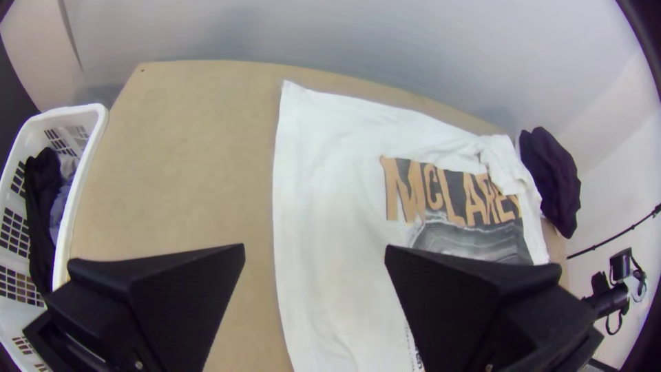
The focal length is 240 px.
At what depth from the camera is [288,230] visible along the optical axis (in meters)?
0.277

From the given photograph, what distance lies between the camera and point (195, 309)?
0.207 feet

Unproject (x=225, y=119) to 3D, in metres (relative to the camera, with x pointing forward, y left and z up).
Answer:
(0.324, 0.131, 0.105)

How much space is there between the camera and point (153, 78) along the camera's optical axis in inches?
13.02

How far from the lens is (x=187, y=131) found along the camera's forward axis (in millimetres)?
302

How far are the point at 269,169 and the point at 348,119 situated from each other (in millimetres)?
159

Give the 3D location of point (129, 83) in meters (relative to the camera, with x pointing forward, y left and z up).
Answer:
(0.316, 0.352, 0.204)

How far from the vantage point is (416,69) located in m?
0.520

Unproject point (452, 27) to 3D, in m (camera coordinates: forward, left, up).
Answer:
(0.384, -0.321, 0.377)

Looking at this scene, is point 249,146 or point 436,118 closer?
point 249,146

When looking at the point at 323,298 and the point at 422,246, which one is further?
the point at 422,246

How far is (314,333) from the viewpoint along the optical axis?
23.4 centimetres

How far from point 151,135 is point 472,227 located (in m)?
0.540

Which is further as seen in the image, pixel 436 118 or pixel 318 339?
pixel 436 118

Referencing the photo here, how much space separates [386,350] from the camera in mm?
237

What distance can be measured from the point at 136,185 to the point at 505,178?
0.690 metres

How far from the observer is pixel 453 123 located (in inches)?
17.58

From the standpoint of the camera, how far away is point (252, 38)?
0.452m

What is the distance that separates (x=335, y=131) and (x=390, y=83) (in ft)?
1.103

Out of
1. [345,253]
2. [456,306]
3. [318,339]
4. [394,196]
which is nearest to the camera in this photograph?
[456,306]

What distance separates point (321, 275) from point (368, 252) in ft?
0.219

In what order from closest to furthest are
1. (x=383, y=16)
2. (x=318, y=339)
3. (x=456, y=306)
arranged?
(x=456, y=306)
(x=318, y=339)
(x=383, y=16)

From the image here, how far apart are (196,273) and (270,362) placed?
0.219 meters
